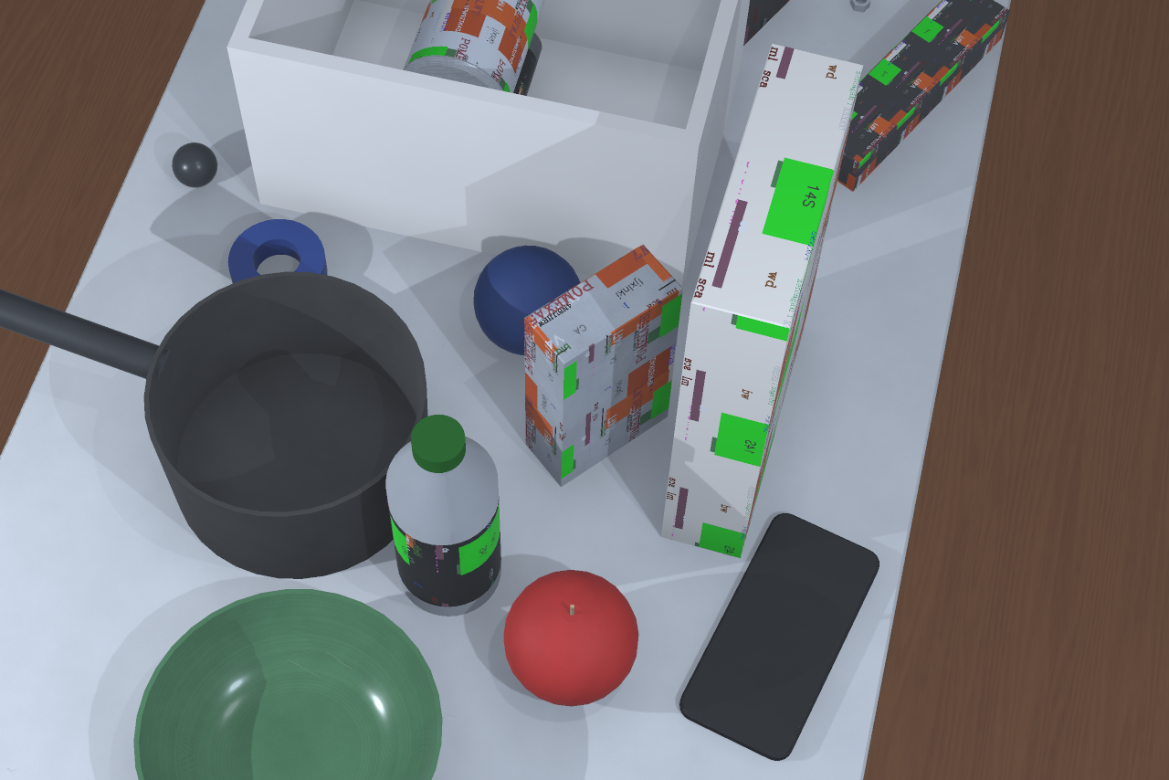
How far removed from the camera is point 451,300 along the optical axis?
4.411ft

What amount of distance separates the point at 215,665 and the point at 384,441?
0.187m

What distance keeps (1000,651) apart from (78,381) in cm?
108.1

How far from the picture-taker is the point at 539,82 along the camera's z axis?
4.703 ft

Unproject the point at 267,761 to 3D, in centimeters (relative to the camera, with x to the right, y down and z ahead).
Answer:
(-18.9, 22.1, 117.9)

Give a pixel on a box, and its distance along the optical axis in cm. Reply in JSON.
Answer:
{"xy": [917, 79], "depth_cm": 140.3}

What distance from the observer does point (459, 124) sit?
1243 millimetres

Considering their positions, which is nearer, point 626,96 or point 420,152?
point 420,152

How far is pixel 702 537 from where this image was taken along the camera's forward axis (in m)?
1.244

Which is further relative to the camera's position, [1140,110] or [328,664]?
[1140,110]

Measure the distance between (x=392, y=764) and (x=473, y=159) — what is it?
384mm

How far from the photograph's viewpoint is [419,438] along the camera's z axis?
1095 millimetres

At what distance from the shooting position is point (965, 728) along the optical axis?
1.986 m

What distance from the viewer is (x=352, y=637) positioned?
119.7 centimetres

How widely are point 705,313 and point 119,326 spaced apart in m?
0.485

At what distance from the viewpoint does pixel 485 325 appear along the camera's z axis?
1.287 m

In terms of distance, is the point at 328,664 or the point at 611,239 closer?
the point at 328,664

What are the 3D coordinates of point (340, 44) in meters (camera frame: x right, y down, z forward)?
(-0.178, -0.252, 1.447)
